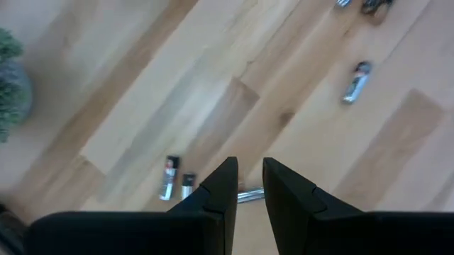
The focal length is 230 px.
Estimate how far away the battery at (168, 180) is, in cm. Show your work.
Real size: about 5.2 cm
Edges: (165, 199), (173, 156)
Size in the image = sqrt((173 - 165)^2 + (199 - 156)^2) = 44 px
Depth = focal length * real size / size in the image = 230 * 5.2 / 44 = 27.2 cm
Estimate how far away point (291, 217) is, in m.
0.068
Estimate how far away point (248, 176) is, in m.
0.269
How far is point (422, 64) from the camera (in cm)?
26.8
